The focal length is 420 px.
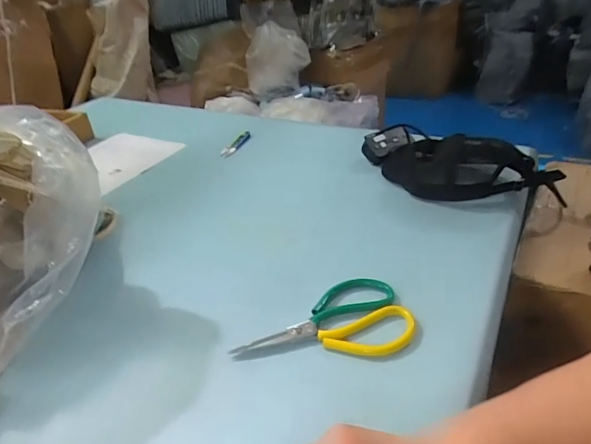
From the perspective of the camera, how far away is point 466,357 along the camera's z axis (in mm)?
610

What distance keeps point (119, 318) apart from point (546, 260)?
57.4cm

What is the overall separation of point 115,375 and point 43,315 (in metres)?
0.097

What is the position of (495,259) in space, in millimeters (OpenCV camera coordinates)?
(288, 55, 609)

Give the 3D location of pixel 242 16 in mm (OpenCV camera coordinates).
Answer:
(-231, -902, 1850)

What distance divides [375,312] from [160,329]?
0.815ft

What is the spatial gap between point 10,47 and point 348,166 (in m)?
1.605

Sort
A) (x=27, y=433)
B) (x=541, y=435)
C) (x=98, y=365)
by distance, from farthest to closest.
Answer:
1. (x=98, y=365)
2. (x=27, y=433)
3. (x=541, y=435)

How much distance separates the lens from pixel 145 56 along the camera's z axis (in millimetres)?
1811

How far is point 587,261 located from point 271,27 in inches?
55.37

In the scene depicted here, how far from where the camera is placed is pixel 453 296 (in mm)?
618

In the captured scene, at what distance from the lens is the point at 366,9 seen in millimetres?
2249

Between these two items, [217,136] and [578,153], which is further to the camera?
[578,153]

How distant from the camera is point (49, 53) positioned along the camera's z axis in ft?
5.864

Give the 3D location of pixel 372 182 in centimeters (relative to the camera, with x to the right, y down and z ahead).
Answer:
(13.5, -6.9, 74.0)

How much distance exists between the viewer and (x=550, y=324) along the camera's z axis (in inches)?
21.54

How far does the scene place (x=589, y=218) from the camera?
2.288 feet

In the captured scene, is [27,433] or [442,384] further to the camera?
[442,384]

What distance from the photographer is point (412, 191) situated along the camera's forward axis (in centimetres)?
67.4

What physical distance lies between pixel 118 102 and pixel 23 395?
1.045 metres

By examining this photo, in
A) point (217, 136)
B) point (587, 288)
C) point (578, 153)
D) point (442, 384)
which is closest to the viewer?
point (587, 288)

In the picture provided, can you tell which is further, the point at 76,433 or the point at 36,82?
the point at 36,82

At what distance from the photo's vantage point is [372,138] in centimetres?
78.7
